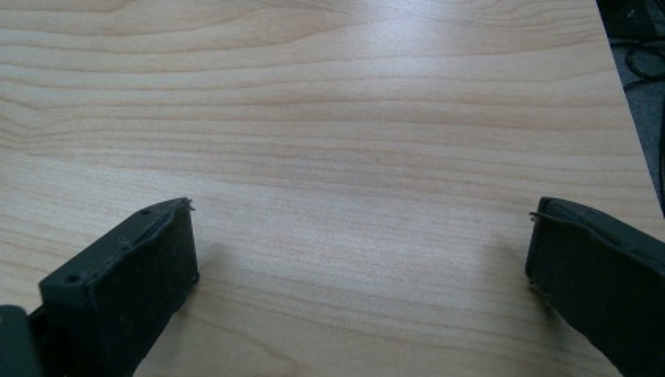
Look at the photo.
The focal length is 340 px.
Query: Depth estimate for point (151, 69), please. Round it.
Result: It's roughly 12 cm from the lens.
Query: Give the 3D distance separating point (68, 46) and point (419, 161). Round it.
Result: About 14 cm.
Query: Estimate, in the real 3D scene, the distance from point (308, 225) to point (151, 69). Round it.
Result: Roughly 8 cm in a straight line.
